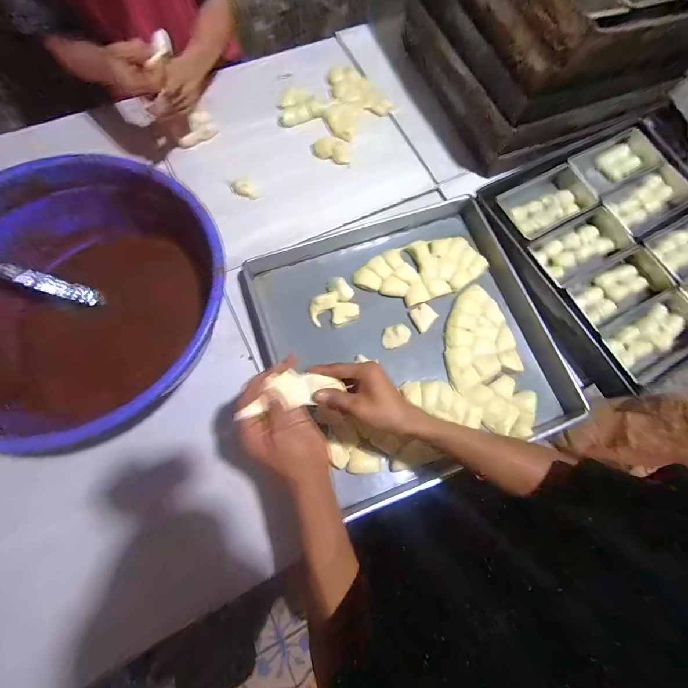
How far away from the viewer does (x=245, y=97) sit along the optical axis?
2.371ft

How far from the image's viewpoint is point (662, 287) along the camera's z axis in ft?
2.027

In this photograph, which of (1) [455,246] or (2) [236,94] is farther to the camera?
(2) [236,94]

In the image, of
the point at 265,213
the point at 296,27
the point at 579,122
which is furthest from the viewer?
the point at 296,27

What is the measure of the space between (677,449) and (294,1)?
5.916ft

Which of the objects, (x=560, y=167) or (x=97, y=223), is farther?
(x=560, y=167)

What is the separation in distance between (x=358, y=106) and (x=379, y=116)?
55 mm

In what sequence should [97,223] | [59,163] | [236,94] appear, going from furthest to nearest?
1. [236,94]
2. [97,223]
3. [59,163]

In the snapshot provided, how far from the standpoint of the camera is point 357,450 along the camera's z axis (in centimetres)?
51.7

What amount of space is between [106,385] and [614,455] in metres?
1.560

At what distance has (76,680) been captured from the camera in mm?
484

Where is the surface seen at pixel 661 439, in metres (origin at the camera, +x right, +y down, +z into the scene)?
(1.009, 0.304, 1.032)

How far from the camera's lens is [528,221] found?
0.653 m

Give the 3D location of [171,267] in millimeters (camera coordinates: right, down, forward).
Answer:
(-334, -149, 627)

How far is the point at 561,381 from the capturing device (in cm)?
56.6

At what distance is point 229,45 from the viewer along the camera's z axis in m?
0.765

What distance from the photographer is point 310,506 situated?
13.52 inches

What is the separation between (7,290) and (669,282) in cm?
114.1

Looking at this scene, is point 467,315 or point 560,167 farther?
point 560,167

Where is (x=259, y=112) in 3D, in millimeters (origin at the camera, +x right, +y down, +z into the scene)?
(-194, -529, 742)

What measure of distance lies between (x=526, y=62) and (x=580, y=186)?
0.267 m

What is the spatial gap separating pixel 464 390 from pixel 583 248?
0.400 m

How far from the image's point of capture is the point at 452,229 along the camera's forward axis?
0.677 meters
